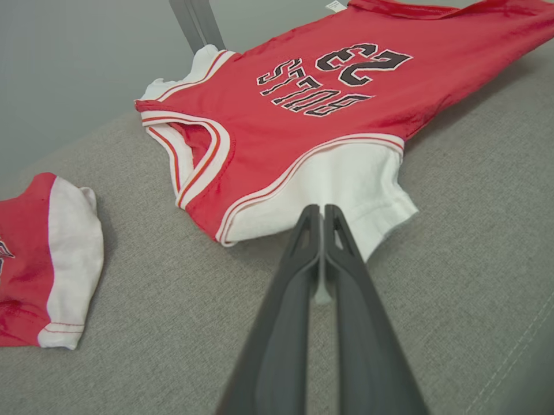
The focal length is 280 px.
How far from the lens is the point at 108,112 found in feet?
2.188

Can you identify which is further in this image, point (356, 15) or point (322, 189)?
point (356, 15)

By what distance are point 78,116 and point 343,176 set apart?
2.244 feet

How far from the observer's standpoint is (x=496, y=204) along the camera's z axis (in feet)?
0.673

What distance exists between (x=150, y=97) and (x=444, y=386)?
1.457 ft

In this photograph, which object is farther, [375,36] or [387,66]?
[375,36]

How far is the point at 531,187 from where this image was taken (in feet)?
0.683

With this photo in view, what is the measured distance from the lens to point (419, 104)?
22.8 centimetres

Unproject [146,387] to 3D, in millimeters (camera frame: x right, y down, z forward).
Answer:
(-82, 114, 189)

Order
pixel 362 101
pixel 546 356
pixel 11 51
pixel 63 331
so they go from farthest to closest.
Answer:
pixel 11 51 → pixel 362 101 → pixel 63 331 → pixel 546 356

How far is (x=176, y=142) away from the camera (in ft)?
1.033

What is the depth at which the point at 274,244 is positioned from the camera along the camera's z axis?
22.3 centimetres

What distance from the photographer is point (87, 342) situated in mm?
214

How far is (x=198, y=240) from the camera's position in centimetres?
23.8

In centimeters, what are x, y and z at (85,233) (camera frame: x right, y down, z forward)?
(-15.0, 2.0, 23.9)

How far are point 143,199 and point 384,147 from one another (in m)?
0.221

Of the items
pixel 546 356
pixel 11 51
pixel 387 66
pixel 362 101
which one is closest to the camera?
pixel 546 356

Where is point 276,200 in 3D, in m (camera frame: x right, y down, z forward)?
(0.000, -0.004, 0.179)

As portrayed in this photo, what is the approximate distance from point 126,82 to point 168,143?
444mm

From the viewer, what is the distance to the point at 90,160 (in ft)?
1.137

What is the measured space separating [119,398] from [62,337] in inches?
2.35

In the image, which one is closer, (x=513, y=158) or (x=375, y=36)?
(x=513, y=158)

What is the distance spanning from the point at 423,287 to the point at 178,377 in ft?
0.565
